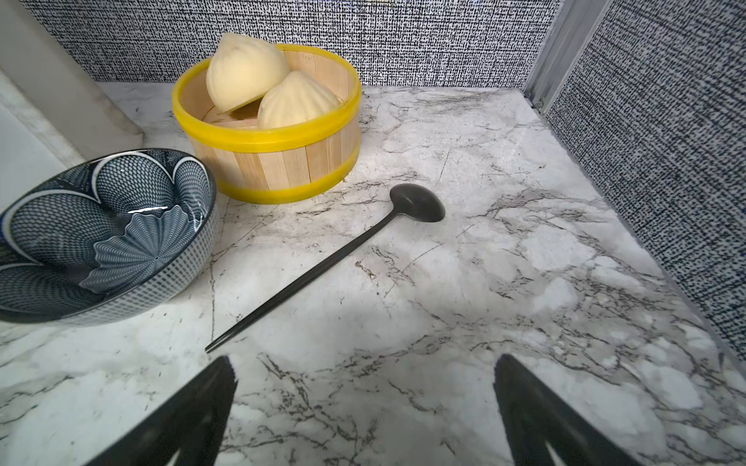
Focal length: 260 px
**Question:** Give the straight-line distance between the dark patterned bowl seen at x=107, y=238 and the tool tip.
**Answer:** about 204 mm

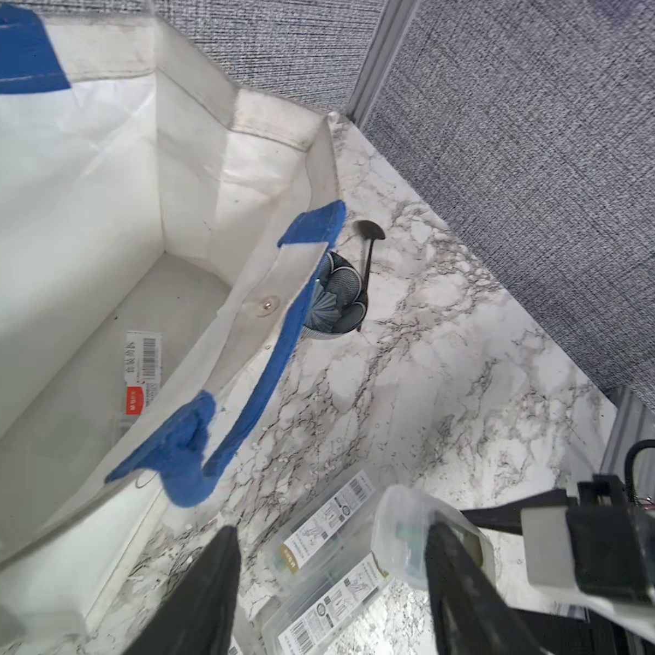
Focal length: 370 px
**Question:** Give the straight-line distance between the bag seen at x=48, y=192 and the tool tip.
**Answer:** about 289 mm

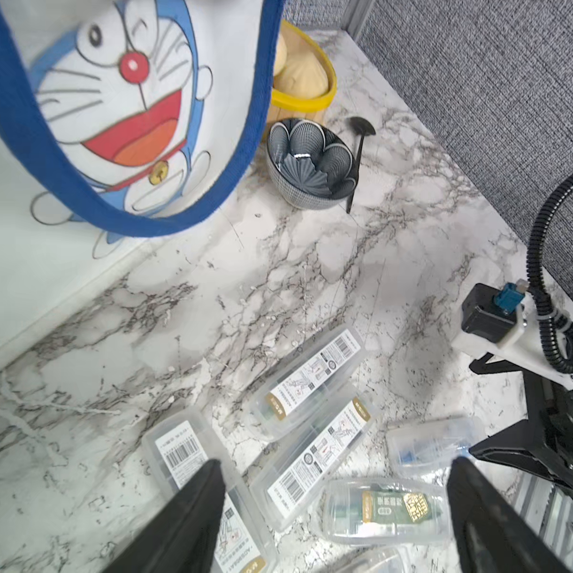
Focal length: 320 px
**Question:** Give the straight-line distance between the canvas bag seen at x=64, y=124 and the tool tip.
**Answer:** about 194 mm

